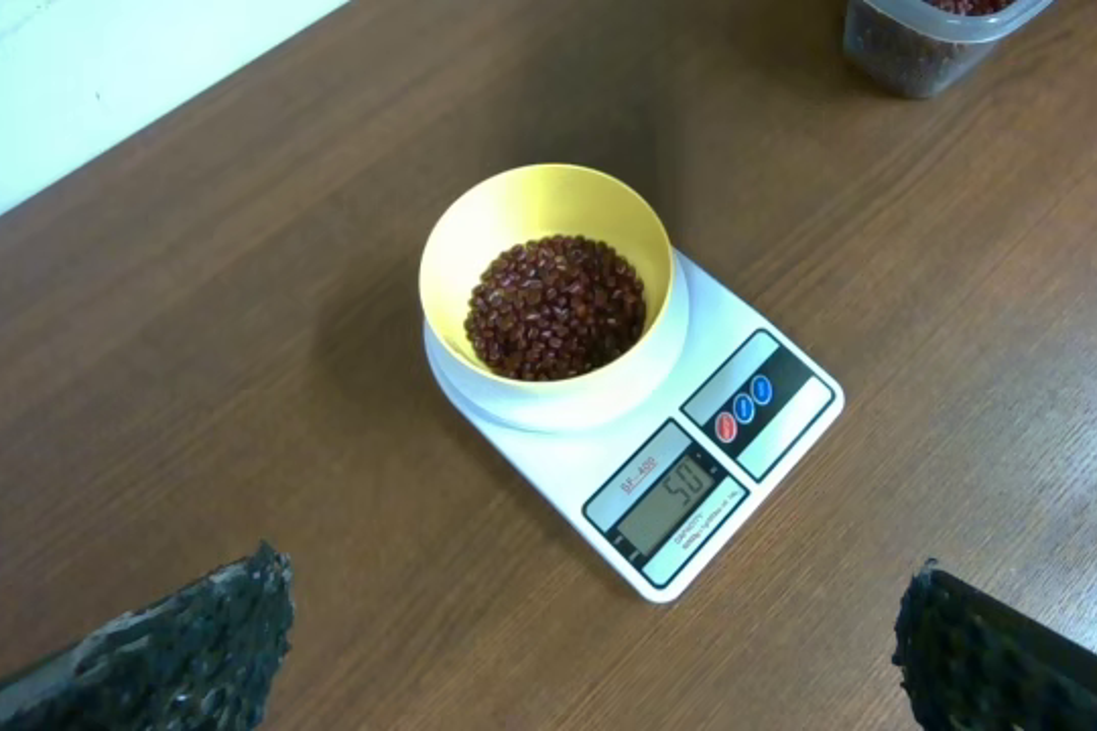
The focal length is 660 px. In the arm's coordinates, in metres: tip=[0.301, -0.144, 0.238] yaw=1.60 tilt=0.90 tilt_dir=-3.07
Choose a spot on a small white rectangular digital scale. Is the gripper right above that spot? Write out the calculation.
Small white rectangular digital scale: at (655, 480)
Going straight down, the gripper lands at: (630, 654)
Offset right in the image ≈ 0.013 m
Offset up in the image ≈ 0.081 m
Image right, in the arm's axes = (cos(yaw), sin(yaw)) = (cos(1.60), sin(1.60)) = (-0.029, 1.000)
Image up, in the arm's axes = (-sin(yaw), cos(yaw)) = (-1.000, -0.029)
Move = offset right · image right + offset up · image up = 0.013 · (-0.029, 1.000) + 0.081 · (-1.000, -0.029) = (-0.081, 0.011) m
Goal = tip + move = (0.301, -0.144) + (-0.081, 0.011) = (0.220, -0.133) m
Distance to move = √((-0.081)² + 0.011²) = 0.082 m
Lined up (within 0.02 m)? 0.082 ≥ 0.02, so no
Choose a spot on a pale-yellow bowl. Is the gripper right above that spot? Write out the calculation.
Pale-yellow bowl: at (537, 202)
Going straight down, the gripper lands at: (630, 654)
Offset right in the image ≈ -0.045 m
Offset up in the image ≈ 0.216 m
Image right, in the arm's axes = (cos(yaw), sin(yaw)) = (cos(1.60), sin(1.60)) = (-0.029, 1.000)
Image up, in the arm's axes = (-sin(yaw), cos(yaw)) = (-1.000, -0.029)
Move = offset right · image right + offset up · image up = -0.045 · (-0.029, 1.000) + 0.216 · (-1.000, -0.029) = (-0.215, -0.051) m
Goal = tip + move = (0.301, -0.144) + (-0.215, -0.051) = (0.086, -0.195) m
Distance to move = √((-0.215)² + (-0.051)²) = 0.221 m
Lined up (within 0.02 m)? 0.221 ≥ 0.02, so no
